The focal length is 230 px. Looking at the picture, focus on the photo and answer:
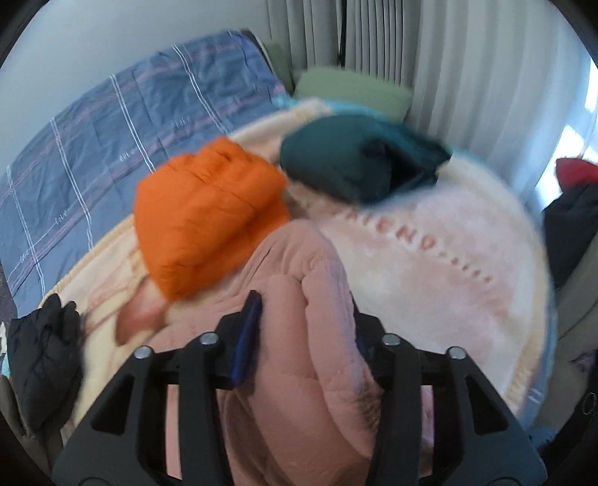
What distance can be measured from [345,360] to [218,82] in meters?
1.07

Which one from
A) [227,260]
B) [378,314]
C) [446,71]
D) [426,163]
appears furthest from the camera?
[446,71]

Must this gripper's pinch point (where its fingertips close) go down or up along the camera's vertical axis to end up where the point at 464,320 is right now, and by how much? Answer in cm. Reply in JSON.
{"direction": "down", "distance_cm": 7.3}

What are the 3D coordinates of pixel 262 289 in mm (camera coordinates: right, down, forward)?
(-19, 26, 115)

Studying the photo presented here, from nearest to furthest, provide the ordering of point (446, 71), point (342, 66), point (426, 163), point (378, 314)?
point (378, 314) → point (426, 163) → point (446, 71) → point (342, 66)

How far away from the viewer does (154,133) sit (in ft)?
2.24

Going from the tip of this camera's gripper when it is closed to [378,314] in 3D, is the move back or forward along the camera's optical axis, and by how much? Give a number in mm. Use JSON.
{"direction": "forward", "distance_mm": 130}

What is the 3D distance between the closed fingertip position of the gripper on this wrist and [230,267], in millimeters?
193

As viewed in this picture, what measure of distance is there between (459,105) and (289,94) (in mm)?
836

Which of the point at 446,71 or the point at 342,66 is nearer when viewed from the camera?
the point at 446,71

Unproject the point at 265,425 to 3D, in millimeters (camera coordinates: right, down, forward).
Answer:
(-14, 75, 69)

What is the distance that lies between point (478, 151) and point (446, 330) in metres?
0.96

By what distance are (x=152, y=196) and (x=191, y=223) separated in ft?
0.53

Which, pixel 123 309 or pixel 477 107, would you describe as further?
pixel 477 107

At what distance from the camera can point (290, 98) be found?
93.1 cm

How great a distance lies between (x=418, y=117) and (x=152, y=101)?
1158mm

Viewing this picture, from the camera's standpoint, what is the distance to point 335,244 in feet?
1.08

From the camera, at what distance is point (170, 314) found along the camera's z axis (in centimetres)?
27.4

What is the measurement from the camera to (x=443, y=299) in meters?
0.25

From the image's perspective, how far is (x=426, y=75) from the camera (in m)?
0.70

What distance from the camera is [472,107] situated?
0.66m

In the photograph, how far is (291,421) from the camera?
65mm

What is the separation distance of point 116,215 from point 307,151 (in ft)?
2.10

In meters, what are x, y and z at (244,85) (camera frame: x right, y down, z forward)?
(-0.242, -0.671, 0.835)

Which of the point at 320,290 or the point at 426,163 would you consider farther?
the point at 426,163

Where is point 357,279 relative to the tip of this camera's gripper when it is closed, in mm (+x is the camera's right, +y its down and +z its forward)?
(76, 18, 162)

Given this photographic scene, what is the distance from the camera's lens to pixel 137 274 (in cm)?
39.9
